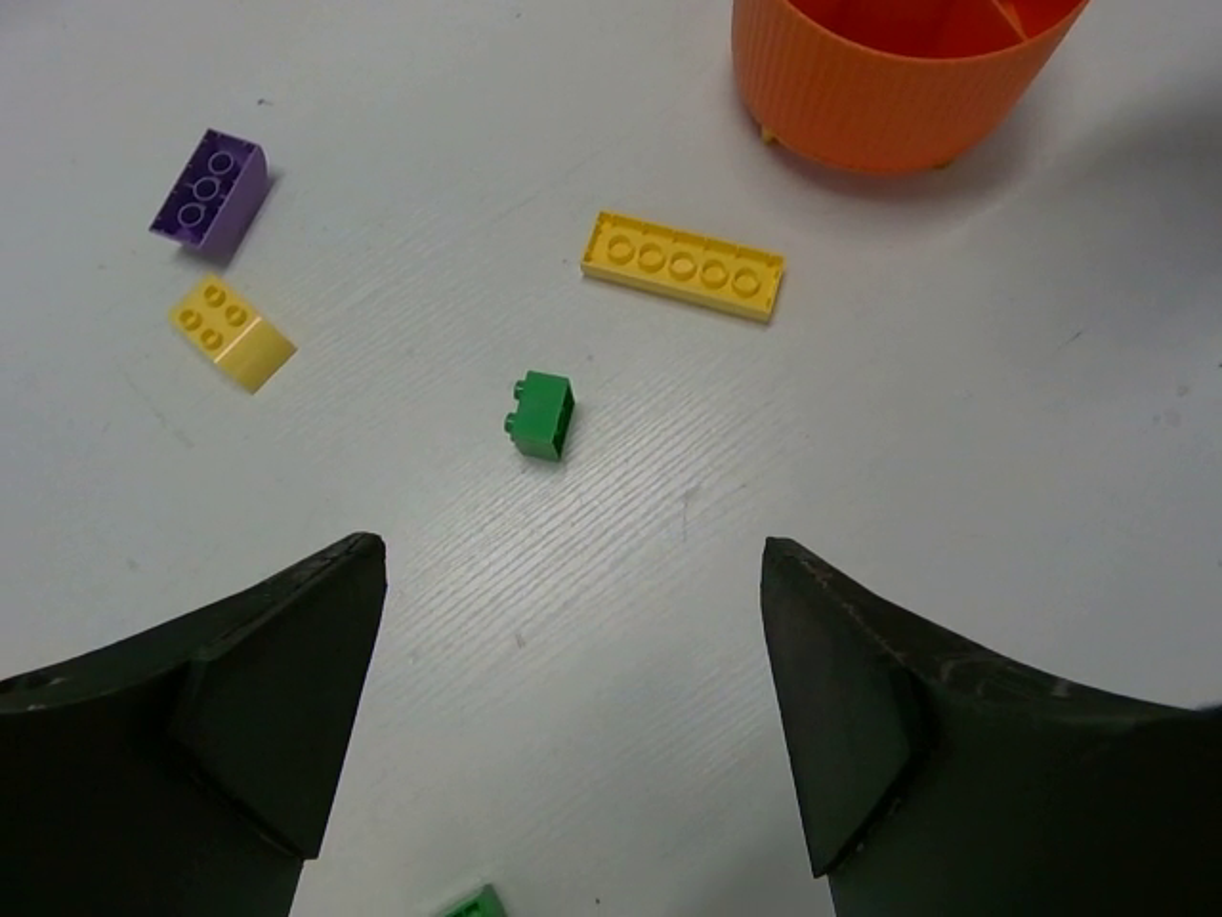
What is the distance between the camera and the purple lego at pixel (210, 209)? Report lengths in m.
0.383

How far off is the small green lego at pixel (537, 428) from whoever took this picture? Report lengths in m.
0.328

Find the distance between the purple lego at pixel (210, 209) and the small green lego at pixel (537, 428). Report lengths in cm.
21.6

